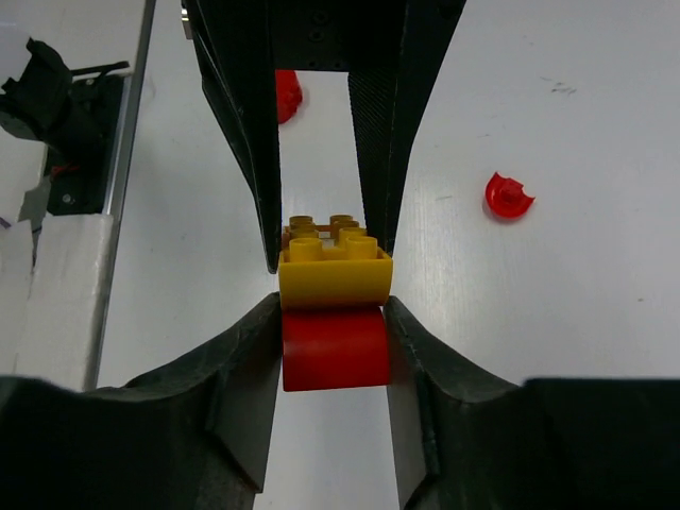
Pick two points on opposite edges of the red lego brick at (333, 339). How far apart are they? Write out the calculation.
Actual size ≈ 2.2 cm
Edge pixels: (332, 311), (337, 388)
Apparent size = √((337 - 332)² + (388 - 311)²) = 77 px
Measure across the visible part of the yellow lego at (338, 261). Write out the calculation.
Actual size ≈ 3.2 cm
Edge pixels: (279, 263), (391, 260)
Apparent size = √((391 - 279)² + (263 - 260)²) = 112 px
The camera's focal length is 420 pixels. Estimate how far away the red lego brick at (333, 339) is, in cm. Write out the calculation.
Distance from the camera = focal length · actual size / apparent size = 420 · 2.2 / 77 = 12.0 cm
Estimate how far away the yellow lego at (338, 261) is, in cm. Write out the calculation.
Distance from the camera = focal length · actual size / apparent size = 420 · 3.2 / 112 = 12.0 cm
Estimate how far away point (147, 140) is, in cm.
52.9
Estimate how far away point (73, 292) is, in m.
0.471
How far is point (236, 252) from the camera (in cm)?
46.3
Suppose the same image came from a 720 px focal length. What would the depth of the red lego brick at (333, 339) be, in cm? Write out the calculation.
Distance from the camera = focal length · actual size / apparent size = 720 · 2.2 / 77 = 20.6 cm
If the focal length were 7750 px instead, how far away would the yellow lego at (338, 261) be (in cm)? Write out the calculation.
Distance from the camera = focal length · actual size / apparent size = 7750 · 3.2 / 112 = 221.4 cm
